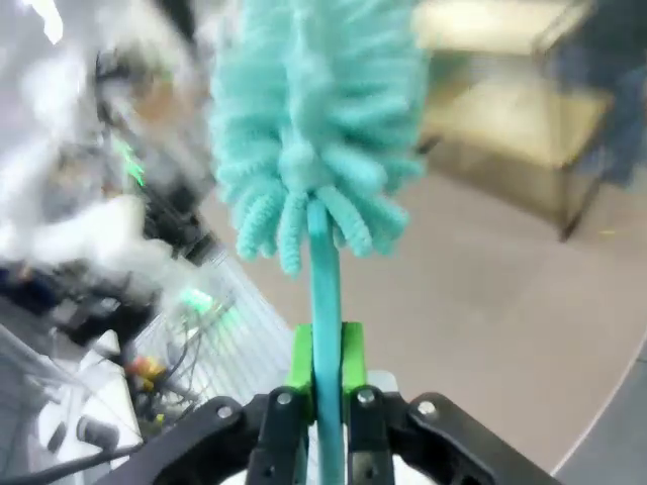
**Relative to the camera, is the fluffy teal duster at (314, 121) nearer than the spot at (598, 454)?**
yes

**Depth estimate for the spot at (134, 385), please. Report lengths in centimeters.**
Its depth is about 94.0 cm.

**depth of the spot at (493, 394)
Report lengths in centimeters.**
45.4 cm.

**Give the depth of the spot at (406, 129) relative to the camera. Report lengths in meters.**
The spot at (406, 129) sits about 0.109 m away.

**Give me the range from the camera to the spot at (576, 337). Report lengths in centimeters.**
It's 43.2 cm away.

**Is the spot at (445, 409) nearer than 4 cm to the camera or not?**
no

